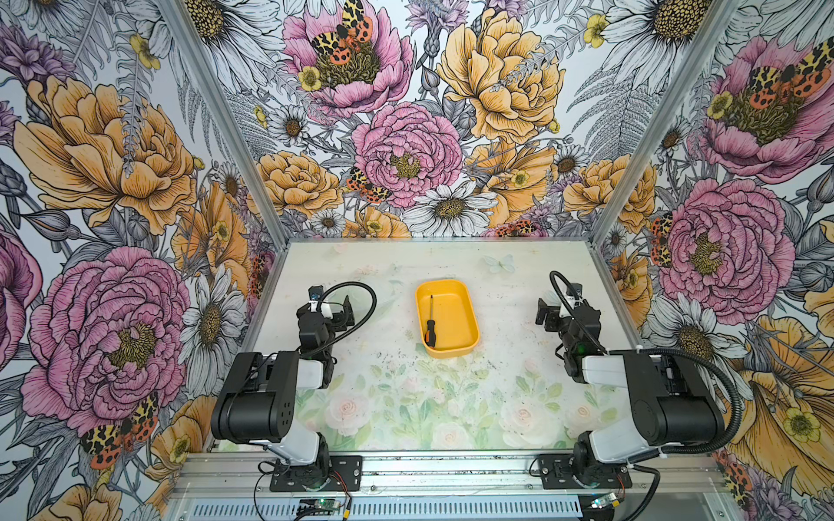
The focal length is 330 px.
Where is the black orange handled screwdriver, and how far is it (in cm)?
(430, 340), 94.8 cm
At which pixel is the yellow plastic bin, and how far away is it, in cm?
(449, 303), 105.6 cm
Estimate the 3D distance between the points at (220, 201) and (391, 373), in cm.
67.3
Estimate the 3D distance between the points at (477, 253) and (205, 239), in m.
0.837
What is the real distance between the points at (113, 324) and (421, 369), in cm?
66.1
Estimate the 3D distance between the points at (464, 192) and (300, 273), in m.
0.630
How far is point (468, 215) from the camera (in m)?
1.204
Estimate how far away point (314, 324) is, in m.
0.724
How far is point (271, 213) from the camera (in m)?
1.148
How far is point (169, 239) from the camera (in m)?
0.728
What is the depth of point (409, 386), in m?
0.888
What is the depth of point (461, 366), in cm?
92.6
